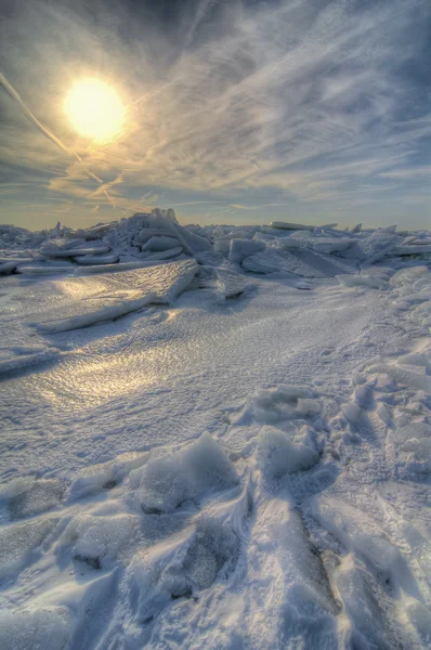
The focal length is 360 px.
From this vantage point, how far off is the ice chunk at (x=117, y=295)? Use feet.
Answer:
About 13.8 feet
